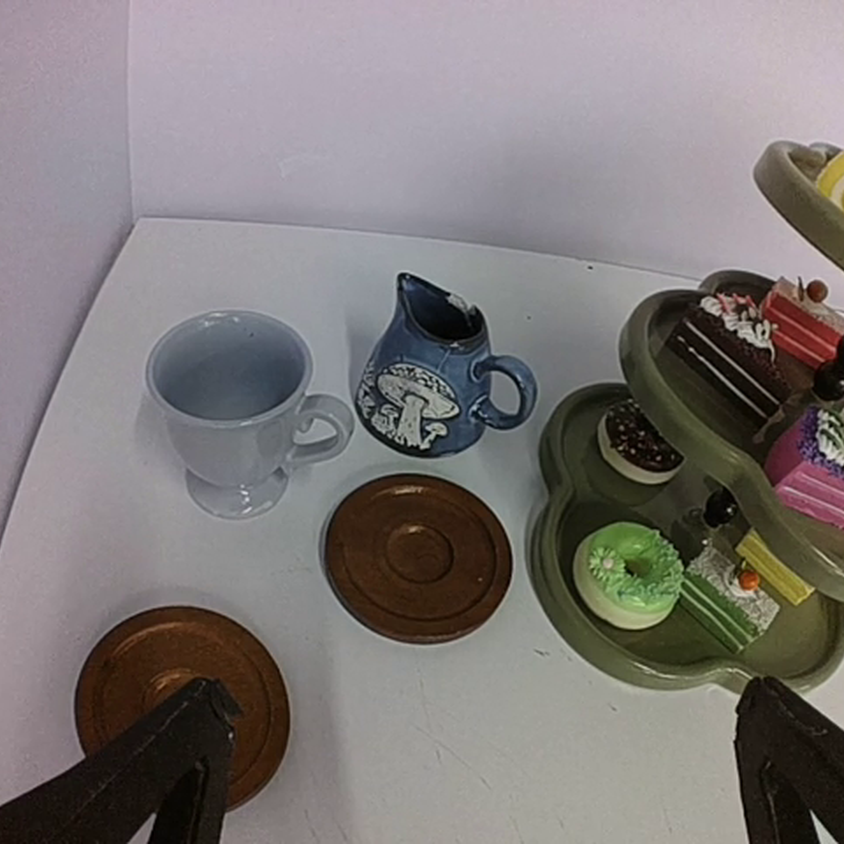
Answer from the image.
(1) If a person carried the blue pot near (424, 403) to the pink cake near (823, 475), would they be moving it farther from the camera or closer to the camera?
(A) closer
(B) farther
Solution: (A)
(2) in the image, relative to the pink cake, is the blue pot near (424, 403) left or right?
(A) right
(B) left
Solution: (B)
